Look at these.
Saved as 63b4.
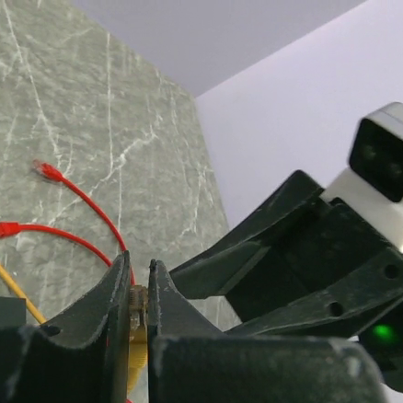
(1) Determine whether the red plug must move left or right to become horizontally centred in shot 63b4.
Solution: Right.
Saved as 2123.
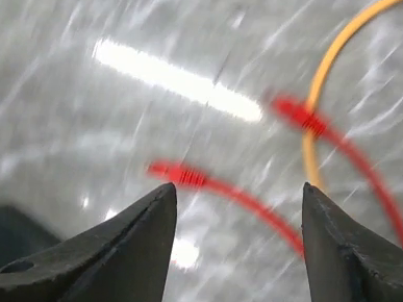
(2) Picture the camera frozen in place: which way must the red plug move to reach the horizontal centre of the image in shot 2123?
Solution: Left.
